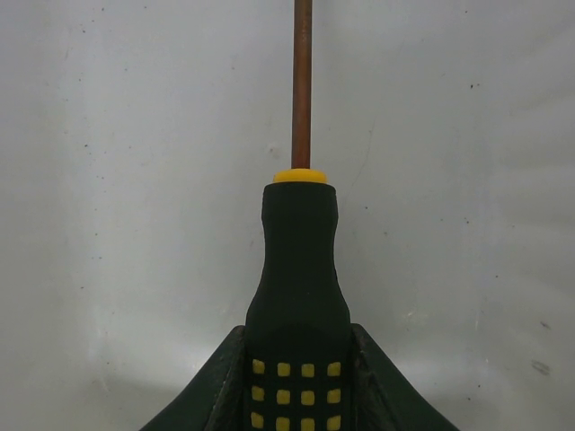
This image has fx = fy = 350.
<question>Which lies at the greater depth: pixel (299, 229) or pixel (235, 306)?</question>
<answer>Pixel (235, 306).</answer>
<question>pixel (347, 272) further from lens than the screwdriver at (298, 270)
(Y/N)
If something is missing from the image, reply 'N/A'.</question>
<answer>Y.</answer>
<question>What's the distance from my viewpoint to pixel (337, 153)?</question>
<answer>11.0 cm.</answer>
